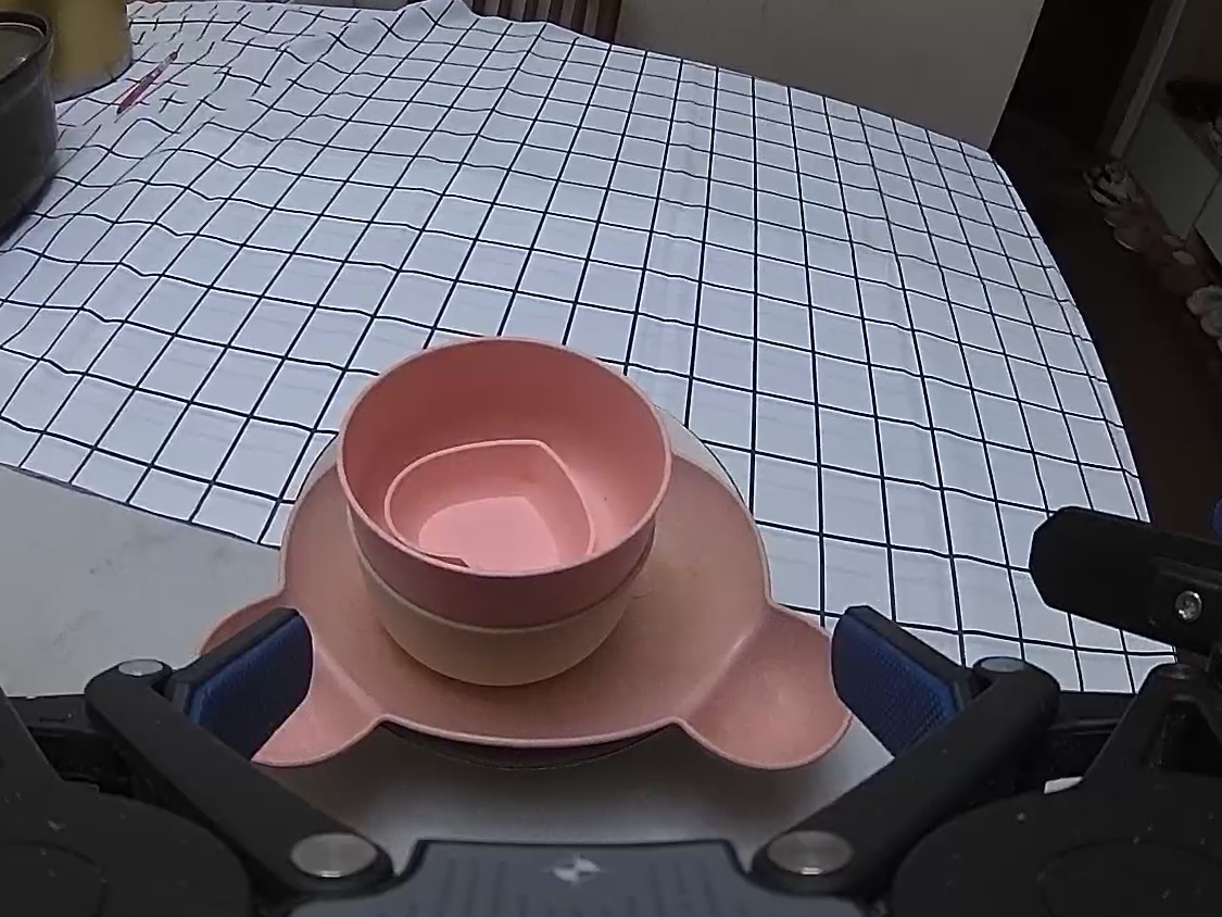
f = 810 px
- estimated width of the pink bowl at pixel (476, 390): 11.1 cm
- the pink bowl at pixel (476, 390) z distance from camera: 31.2 cm
